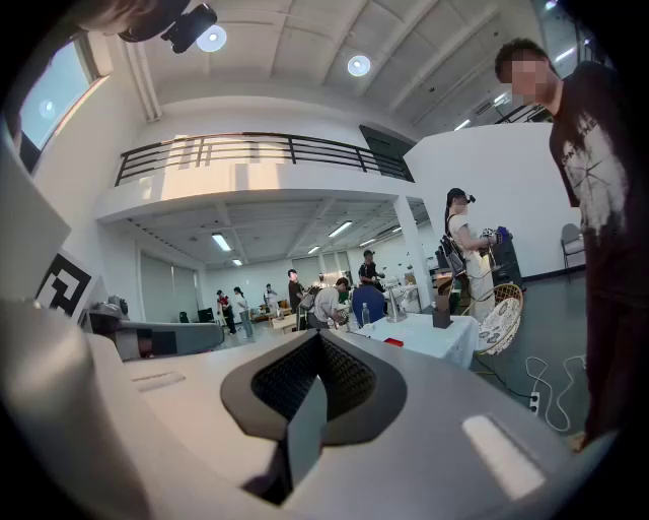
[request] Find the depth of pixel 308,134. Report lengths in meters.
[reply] 2.599 meters
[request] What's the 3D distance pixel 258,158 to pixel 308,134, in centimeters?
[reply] 125.5 centimeters
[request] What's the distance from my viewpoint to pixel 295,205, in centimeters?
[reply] 298.0 centimeters
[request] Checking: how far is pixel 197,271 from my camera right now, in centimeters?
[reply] 480.6 centimeters
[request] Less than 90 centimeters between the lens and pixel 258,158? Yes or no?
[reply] no
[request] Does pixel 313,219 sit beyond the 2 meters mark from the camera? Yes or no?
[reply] yes
